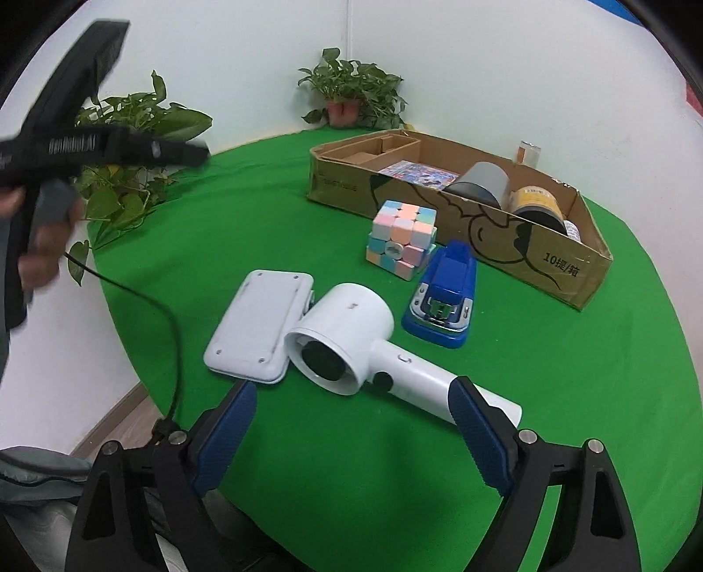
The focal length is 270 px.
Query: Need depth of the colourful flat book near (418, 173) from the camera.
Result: 42.1 centimetres
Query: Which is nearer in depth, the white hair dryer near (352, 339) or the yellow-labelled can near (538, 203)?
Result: the white hair dryer
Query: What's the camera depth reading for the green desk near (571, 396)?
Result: 16.6 centimetres
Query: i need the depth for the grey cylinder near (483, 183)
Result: 28.6 centimetres
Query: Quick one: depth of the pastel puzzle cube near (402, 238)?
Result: 25.5 centimetres
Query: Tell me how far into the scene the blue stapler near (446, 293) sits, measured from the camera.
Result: 20.0 centimetres
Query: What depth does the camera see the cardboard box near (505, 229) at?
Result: 25.4 centimetres
